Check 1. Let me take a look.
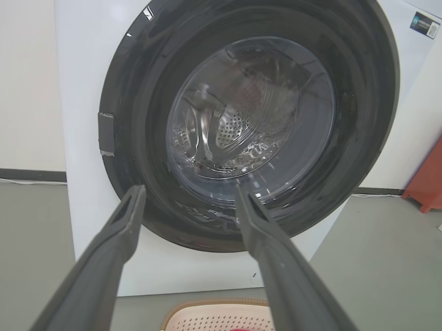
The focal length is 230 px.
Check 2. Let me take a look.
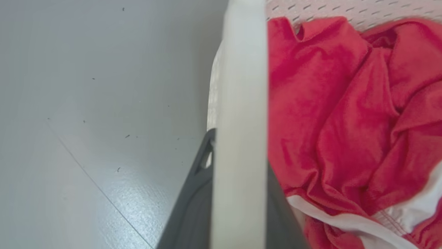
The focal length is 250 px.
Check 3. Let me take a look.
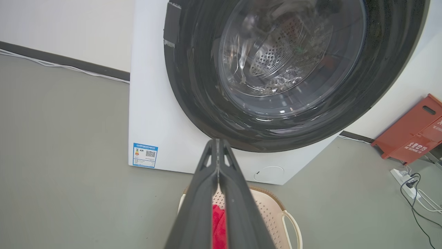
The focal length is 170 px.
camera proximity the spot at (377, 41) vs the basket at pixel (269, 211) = spot at (377, 41)
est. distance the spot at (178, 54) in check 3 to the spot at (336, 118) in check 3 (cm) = 40.8
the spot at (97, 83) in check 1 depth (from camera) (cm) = 27.2
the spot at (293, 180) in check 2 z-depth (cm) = 18.0
